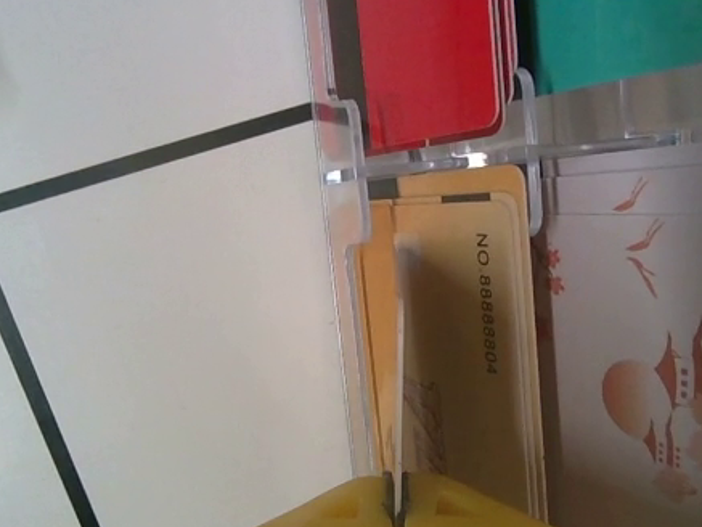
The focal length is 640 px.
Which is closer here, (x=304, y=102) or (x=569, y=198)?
(x=569, y=198)

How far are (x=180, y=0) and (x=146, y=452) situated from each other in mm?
102

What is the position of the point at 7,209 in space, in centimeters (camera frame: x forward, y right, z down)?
(14.2, -7.5, -1.2)

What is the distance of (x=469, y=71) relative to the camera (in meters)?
0.100

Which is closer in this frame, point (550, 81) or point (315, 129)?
point (550, 81)

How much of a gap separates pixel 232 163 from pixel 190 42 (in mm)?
27

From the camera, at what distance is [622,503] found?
98mm

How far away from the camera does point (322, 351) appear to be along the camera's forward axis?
0.496ft

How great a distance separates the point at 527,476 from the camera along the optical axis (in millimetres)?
104

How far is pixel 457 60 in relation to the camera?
102mm

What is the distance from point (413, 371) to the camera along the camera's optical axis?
0.125m

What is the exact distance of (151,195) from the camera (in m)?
0.144

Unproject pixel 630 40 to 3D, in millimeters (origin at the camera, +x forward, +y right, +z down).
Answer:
(91, 41, -33)

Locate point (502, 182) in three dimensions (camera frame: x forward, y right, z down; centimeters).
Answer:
(9.9, 2.4, -1.3)

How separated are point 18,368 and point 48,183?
0.042 m

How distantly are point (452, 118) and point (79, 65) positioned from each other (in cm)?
8.5

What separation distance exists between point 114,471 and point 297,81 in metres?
0.100

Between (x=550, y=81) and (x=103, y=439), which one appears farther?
(x=103, y=439)

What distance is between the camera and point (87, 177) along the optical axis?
14.2 centimetres

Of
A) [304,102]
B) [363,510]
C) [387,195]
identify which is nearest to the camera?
[363,510]

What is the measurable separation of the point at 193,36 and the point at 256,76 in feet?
0.051

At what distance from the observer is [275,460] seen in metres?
0.153

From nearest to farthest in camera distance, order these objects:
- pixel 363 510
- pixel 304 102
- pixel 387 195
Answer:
1. pixel 363 510
2. pixel 387 195
3. pixel 304 102
